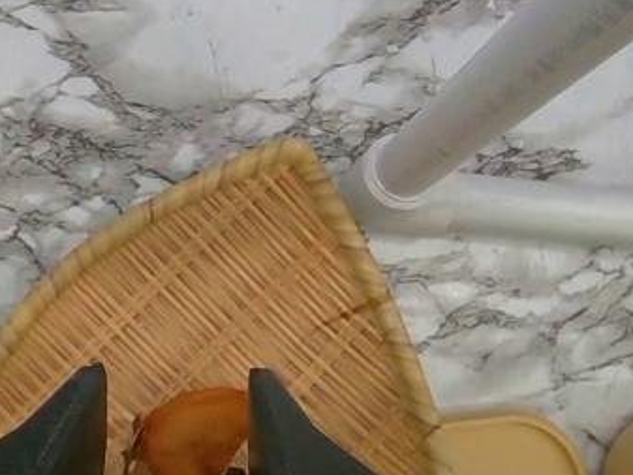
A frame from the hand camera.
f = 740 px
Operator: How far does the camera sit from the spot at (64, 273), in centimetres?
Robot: 30.2 centimetres
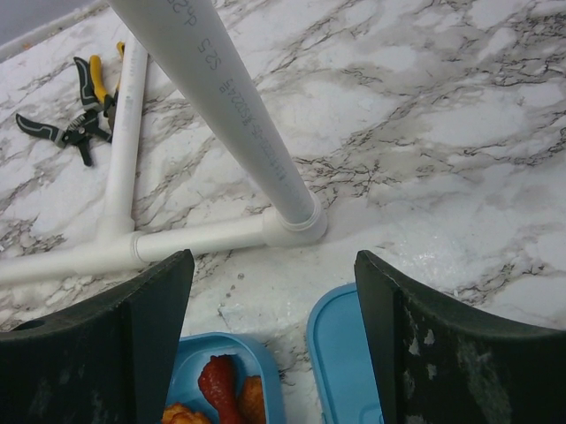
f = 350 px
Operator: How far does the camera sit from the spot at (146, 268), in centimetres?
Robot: 32.2 centimetres
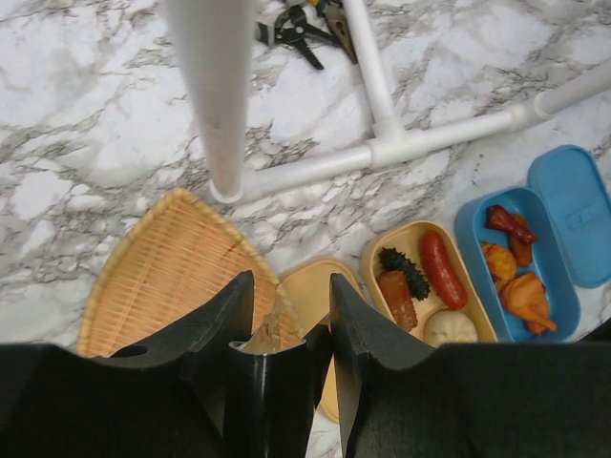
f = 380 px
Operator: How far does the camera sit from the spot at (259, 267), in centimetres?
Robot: 37.6 centimetres
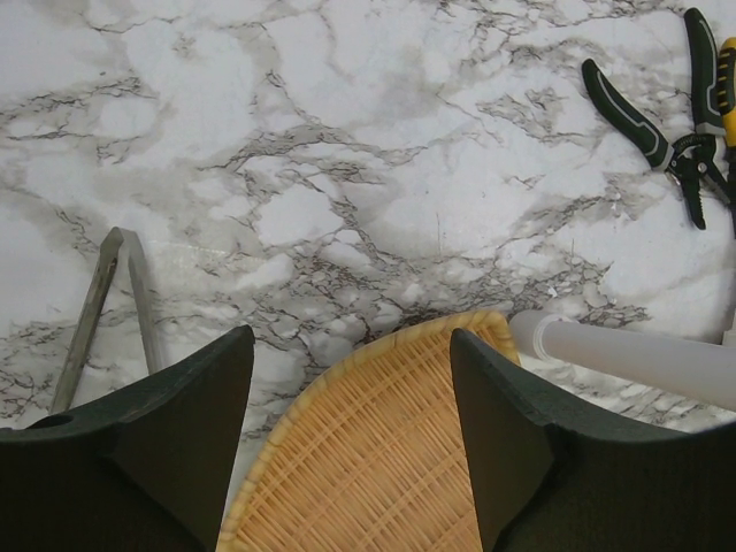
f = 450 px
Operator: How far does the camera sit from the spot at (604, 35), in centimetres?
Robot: 35.3 centimetres
